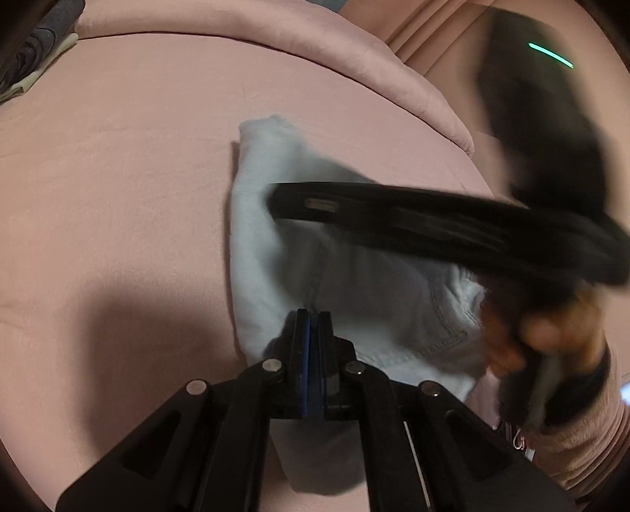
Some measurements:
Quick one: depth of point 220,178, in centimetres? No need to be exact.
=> 15 centimetres.
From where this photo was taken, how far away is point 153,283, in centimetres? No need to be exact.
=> 10 centimetres.
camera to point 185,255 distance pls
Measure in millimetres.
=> 118 millimetres.
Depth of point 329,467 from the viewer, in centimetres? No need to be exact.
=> 9 centimetres.
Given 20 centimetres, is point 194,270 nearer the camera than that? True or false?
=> True.
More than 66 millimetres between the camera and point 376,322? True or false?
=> True.
